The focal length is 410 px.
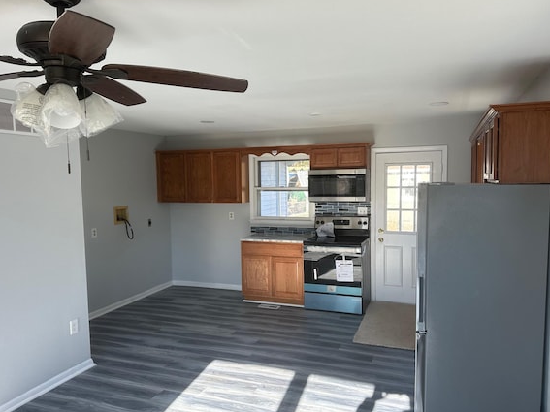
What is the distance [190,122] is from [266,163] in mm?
1401

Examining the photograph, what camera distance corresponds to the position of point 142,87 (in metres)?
3.06

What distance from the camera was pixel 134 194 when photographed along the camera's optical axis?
562cm

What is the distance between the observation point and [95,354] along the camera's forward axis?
3.92m

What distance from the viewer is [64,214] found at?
3.45 metres

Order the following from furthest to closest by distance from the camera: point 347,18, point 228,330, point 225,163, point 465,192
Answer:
point 225,163
point 228,330
point 465,192
point 347,18

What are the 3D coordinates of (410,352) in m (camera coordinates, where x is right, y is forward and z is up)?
(1.29, 3.89, -1.39)

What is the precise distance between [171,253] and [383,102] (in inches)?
160

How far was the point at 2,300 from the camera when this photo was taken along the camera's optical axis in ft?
9.79

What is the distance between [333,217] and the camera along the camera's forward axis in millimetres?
5585

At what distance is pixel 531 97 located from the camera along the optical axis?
3.15 metres

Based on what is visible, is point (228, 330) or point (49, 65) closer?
point (49, 65)

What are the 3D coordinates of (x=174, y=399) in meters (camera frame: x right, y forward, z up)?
(-0.77, 3.11, -1.47)

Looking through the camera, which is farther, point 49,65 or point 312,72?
point 312,72

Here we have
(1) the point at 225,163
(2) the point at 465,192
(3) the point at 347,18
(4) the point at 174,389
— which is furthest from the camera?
(1) the point at 225,163

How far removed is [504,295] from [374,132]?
3.20 m

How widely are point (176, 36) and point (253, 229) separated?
4.12 metres

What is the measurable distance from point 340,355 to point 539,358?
174 centimetres

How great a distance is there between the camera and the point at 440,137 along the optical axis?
5053 millimetres

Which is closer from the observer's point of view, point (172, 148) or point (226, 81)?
point (226, 81)

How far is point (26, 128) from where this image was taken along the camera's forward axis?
10.4 feet

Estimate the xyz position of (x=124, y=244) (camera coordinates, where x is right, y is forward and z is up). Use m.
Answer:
(-1.98, 5.43, -0.51)

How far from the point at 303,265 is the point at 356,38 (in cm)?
350
